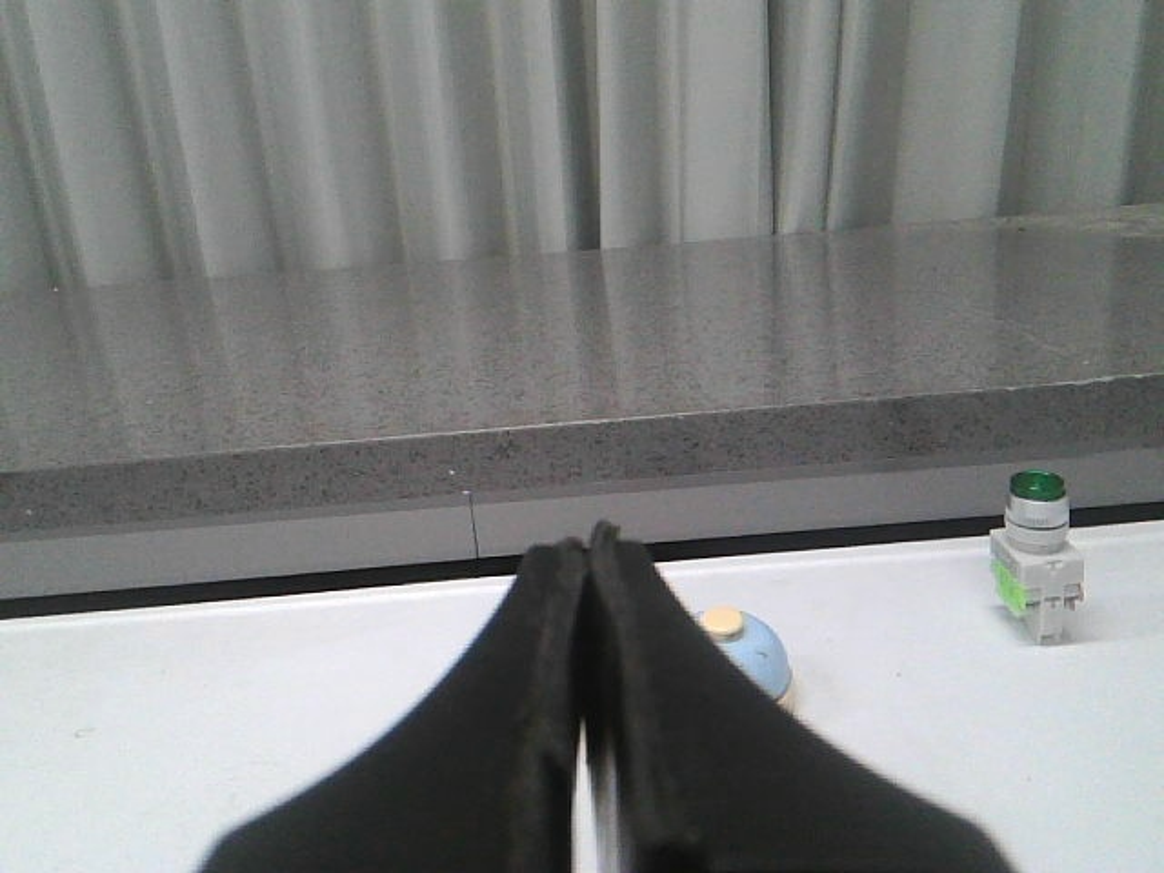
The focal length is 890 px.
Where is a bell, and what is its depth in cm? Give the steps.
Pixel: (757, 653)
Endpoints: (711, 608), (791, 682)
Span in pixels = sqrt((791 - 711)**2 + (682 - 608)**2) = 109 px
Actual span ~ 4.8 cm
Distance from the camera = focal length * actual span / span in pixels = 890 * 4.8 / 109 = 39.2 cm
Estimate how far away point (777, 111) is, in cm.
110.3
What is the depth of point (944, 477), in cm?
53.6
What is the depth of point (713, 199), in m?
1.120
